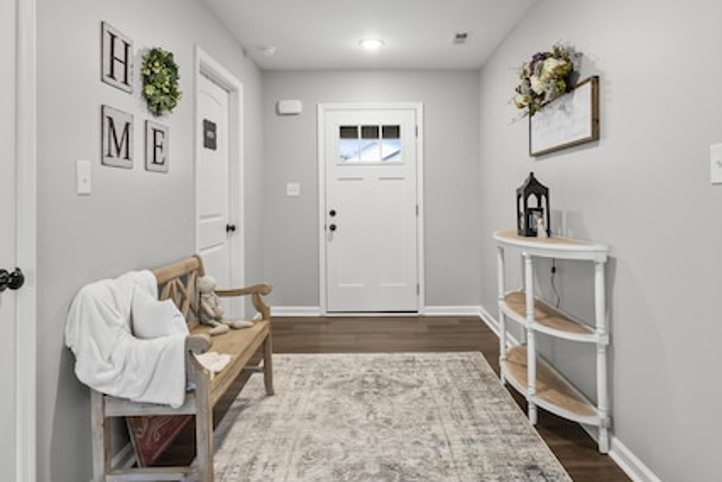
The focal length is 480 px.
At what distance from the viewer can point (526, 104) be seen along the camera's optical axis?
2.69 metres

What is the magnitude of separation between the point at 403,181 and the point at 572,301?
7.89 ft

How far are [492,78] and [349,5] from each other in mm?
1610

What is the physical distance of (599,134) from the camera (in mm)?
2175

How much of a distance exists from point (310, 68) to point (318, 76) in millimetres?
114

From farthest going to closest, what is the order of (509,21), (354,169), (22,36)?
(354,169) → (509,21) → (22,36)

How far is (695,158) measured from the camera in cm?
155

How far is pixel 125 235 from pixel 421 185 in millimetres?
3032

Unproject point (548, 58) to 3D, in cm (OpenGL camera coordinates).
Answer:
(102, 99, -247)

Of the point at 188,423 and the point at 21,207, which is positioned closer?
the point at 21,207

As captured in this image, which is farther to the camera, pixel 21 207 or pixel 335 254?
pixel 335 254

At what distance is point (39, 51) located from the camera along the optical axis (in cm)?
152

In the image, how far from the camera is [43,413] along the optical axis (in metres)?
1.66

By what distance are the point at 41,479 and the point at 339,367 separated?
6.20 feet

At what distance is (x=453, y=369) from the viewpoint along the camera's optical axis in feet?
10.7

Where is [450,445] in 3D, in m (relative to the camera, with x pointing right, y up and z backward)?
(0.42, -0.93, -2.28)

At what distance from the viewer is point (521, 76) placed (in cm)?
279

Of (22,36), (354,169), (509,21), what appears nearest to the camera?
(22,36)

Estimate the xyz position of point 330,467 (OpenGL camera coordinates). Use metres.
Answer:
(-0.12, -0.95, -2.12)

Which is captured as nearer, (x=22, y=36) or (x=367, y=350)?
(x=22, y=36)

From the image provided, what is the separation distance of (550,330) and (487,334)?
1.89m

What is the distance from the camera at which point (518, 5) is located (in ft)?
9.93

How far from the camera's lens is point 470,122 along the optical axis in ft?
15.0
